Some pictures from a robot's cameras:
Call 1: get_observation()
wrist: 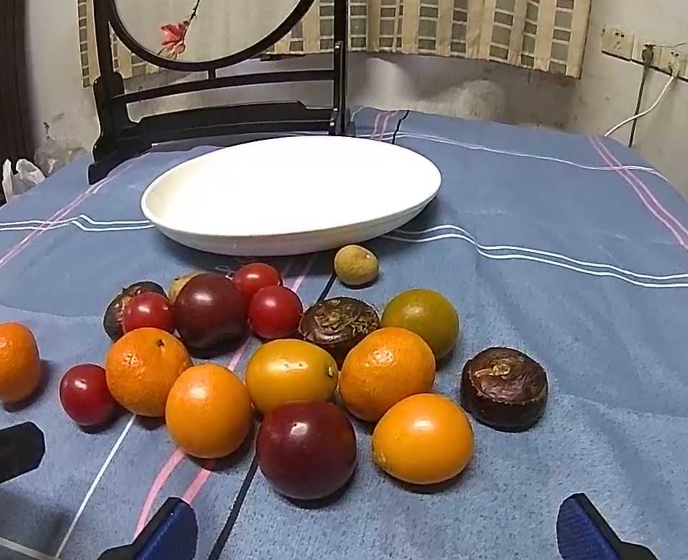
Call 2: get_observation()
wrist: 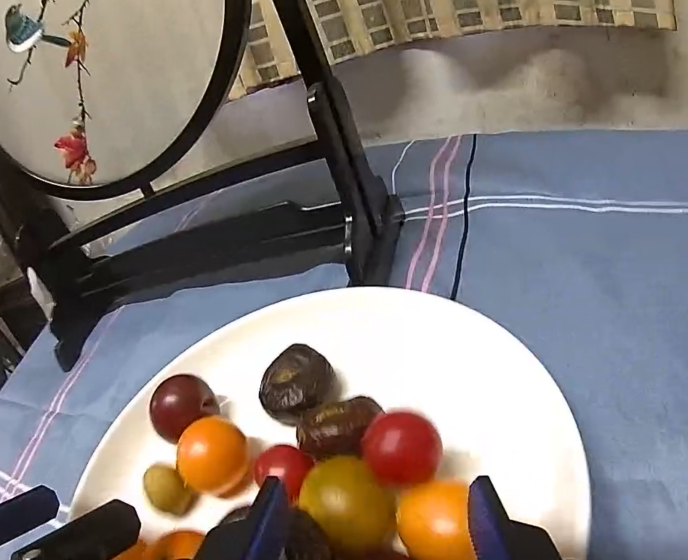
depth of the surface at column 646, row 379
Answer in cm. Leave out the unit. 18.3
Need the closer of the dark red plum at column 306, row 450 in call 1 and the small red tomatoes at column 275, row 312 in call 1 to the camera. dark red plum
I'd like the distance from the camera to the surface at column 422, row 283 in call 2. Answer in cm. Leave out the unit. 30.8
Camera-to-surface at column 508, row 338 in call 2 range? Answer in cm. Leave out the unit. 19.1
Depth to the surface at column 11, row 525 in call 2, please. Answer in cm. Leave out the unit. 15.1
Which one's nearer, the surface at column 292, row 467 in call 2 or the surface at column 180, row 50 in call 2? surface at column 292, row 467 in call 2
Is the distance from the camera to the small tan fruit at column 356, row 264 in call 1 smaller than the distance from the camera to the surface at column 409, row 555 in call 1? No.
